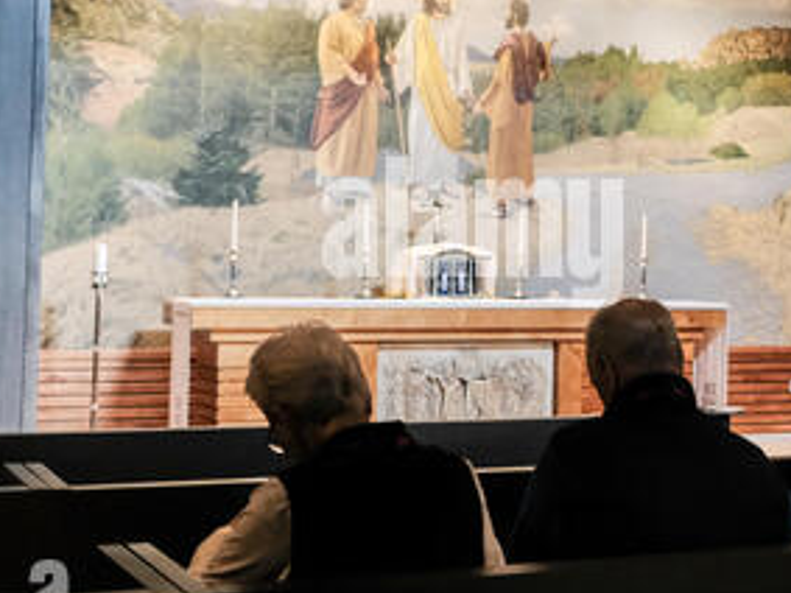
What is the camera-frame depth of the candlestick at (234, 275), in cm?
869.5
